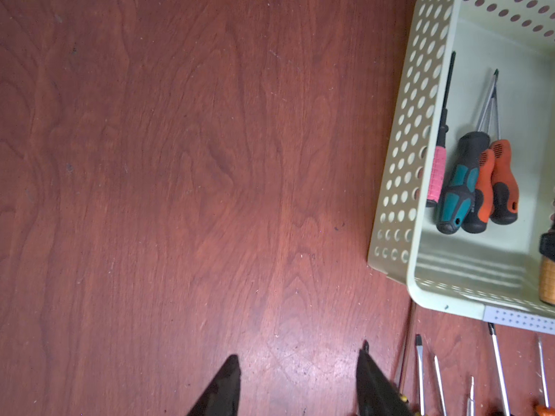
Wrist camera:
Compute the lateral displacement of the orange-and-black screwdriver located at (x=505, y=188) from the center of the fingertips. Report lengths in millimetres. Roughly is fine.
209 to the right

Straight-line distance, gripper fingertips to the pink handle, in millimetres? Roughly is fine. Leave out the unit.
209

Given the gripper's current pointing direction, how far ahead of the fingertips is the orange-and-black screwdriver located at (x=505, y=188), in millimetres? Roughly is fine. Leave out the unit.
174

